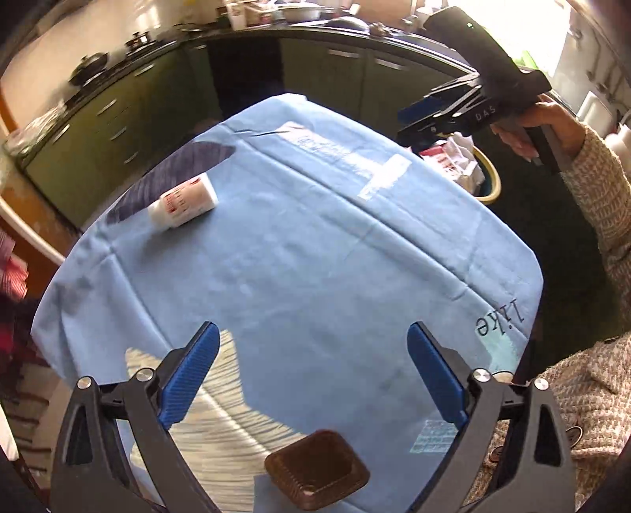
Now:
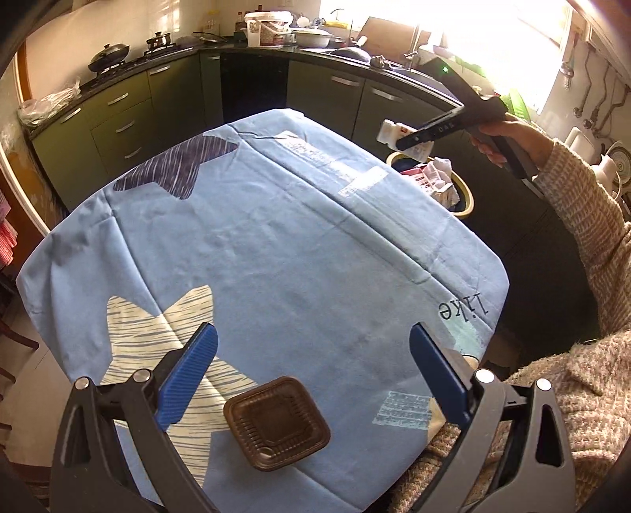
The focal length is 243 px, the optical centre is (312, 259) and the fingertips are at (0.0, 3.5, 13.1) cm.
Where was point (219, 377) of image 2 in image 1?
[254, 427]
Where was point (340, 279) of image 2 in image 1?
[372, 307]
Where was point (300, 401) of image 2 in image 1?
[338, 448]
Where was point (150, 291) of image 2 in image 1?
[166, 341]
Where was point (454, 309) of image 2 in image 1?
[492, 322]
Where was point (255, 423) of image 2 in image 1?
[296, 467]
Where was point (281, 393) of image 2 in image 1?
[319, 440]
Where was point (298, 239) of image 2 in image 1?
[320, 262]
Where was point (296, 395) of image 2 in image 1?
[335, 441]
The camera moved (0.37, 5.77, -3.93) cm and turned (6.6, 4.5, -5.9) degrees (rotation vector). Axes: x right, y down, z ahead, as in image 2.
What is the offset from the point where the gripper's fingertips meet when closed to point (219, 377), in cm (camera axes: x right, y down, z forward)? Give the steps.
In image 1: (254, 427)
Lens distortion: too large to triangulate
Estimated depth: about 19.7 cm
Right of the camera: about -8.8 cm
Down from the camera: about 11.0 cm
From the fingertips = (right, down, depth) - fingertips = (-8.8, 11.0, 19.7) - (0.0, 3.5, 13.1) = (-8.8, 7.5, 6.6) cm
Between the fingers? no
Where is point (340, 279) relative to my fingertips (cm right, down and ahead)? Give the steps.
In image 1: (372, 307)
Lens distortion: small
Without the rotation = (372, 307) rotated by (-6.6, -4.5, 5.9) degrees = (347, 341)
Shift in y = 341 - 279 = 62 px
Pixels from centre = 341 - 259 = 82 px
Depth = (focal length * move down - pixels from centre * move ahead) / shift = (243 * 5.77 - 82 * (-3.93)) / 62 = (1402.11 - (-322.26)) / 62 = 1724.37 / 62 = 27.8 cm
Right of the camera = (x - centre x) * depth / focal length = (340 - 312) * 27.8 / 243 = 3.2 cm
Down from the camera = (y - centre y) * depth / focal length = (279 - 259) * 27.8 / 243 = 2.3 cm
From the fingertips = (right, down, depth) - fingertips = (3.2, 2.3, 27.8) - (0.0, 3.5, 13.1) = (3.2, -1.2, 14.7) cm
Between the fingers? no
